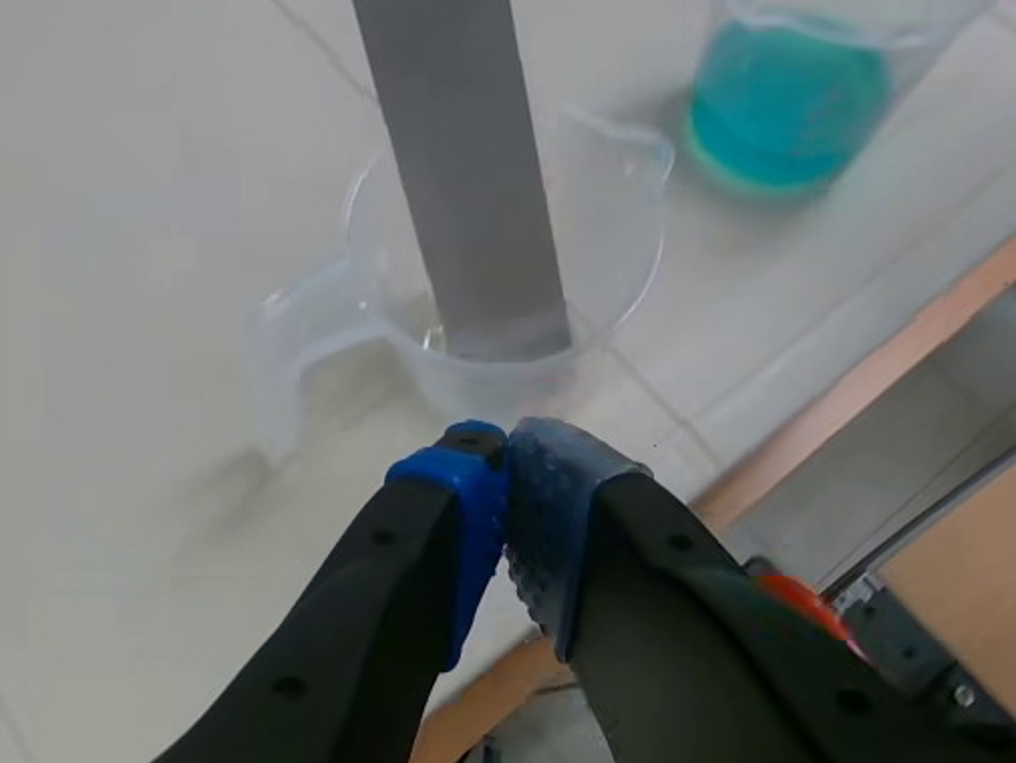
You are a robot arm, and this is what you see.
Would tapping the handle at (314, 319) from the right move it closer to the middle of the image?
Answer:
no
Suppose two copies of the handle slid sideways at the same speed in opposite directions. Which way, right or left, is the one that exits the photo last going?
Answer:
right
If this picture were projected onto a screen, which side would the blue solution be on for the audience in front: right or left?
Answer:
right
